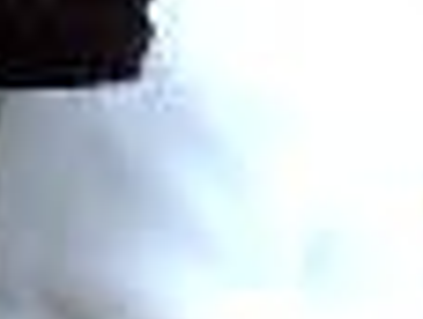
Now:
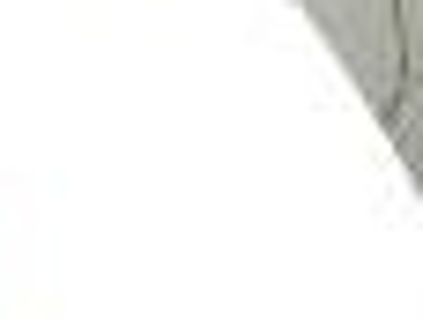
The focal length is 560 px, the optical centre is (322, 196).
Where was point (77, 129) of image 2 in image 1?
[350, 98]
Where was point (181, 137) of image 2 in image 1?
out of view
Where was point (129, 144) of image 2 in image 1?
[393, 127]
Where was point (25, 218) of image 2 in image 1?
[283, 175]
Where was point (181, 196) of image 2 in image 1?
out of view
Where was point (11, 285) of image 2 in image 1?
[252, 239]
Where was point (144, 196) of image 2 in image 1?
[394, 183]
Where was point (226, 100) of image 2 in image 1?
out of view
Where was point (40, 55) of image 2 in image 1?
[330, 9]
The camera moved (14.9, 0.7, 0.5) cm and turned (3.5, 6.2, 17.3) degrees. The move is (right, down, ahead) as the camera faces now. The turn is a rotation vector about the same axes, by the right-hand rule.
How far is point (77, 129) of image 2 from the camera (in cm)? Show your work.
In image 1: (350, 98)
Lens distortion: too large to triangulate
Depth ≈ 41.6 cm
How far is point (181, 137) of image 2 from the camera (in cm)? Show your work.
In image 1: out of view, so can't triangulate
Depth ≈ 46.1 cm
